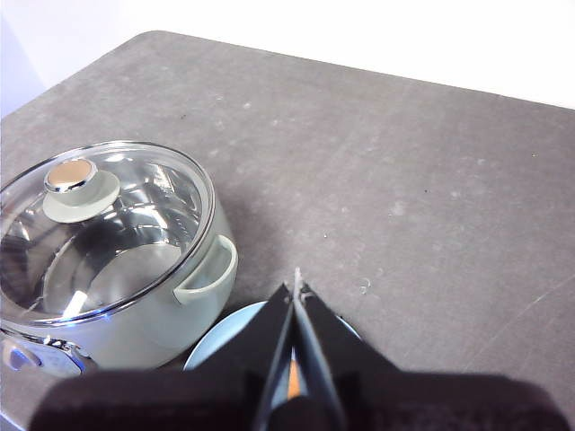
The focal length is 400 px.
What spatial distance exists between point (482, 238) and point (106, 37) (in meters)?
1.108

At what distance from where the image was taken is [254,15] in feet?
2.828

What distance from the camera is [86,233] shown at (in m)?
0.493

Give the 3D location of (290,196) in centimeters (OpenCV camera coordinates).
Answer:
(-0.6, -2.6, 59.5)

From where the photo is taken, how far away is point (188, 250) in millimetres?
387

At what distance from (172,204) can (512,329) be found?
41.6cm

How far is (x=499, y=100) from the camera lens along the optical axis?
71.1 cm

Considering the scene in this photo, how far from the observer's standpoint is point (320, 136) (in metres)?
0.680

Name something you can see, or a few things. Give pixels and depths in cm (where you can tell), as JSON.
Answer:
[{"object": "steamer", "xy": [162, 310], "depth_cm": 37.9}, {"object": "plate", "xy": [219, 337]}]

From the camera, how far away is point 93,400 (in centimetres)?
5.2

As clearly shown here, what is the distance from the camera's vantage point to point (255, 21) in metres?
0.873

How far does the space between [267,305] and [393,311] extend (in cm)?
38.2

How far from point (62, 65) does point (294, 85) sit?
0.955 meters

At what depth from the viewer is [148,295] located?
0.360 metres

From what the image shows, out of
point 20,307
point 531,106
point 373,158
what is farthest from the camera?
point 531,106

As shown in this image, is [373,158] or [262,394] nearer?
[262,394]

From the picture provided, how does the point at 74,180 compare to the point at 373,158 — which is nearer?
the point at 74,180

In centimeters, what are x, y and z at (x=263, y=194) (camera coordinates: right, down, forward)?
(-4.6, -2.9, 60.0)
